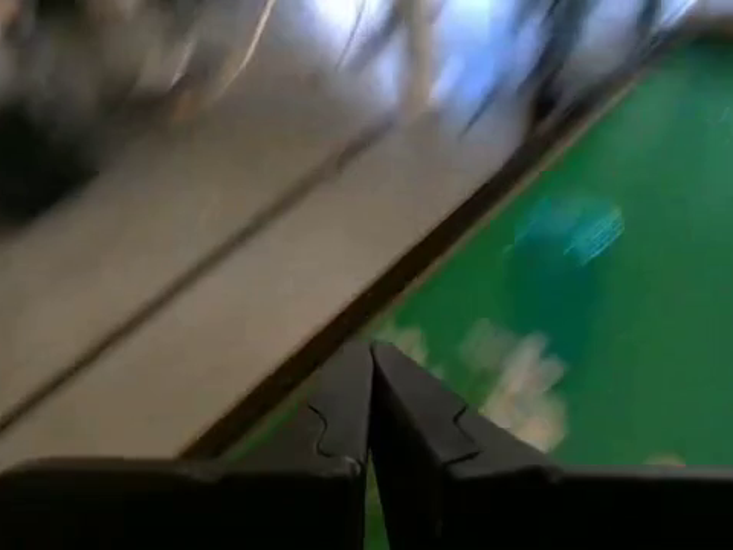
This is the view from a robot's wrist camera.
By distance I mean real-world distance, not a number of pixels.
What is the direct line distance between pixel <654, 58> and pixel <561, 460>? 550 mm
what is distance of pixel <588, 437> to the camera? 357 mm
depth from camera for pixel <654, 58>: 652 mm
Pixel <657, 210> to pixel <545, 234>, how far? 102 mm
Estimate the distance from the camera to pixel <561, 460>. 350 mm
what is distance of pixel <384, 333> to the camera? 451 mm
